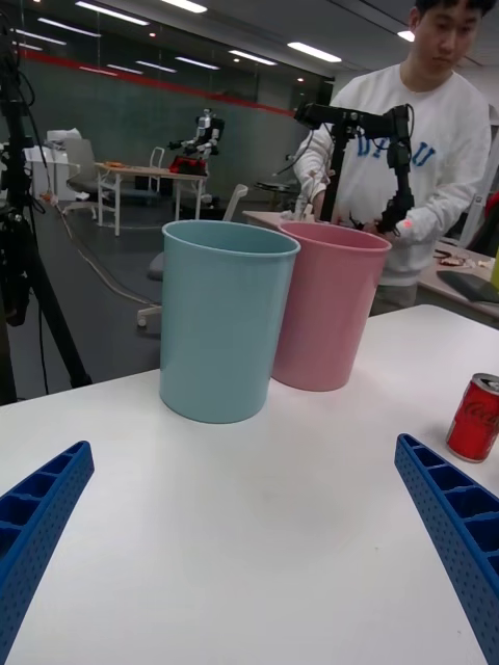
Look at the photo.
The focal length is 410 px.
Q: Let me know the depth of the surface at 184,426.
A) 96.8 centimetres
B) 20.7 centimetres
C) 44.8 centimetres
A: C
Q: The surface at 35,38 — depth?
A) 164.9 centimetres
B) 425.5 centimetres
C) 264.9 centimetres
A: B
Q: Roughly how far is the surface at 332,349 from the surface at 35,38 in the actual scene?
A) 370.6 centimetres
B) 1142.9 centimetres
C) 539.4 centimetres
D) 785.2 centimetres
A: C
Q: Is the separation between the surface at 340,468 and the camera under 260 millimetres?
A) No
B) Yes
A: A
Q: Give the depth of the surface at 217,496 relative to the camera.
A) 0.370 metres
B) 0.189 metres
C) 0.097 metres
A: A
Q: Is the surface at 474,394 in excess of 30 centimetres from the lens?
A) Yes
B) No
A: A
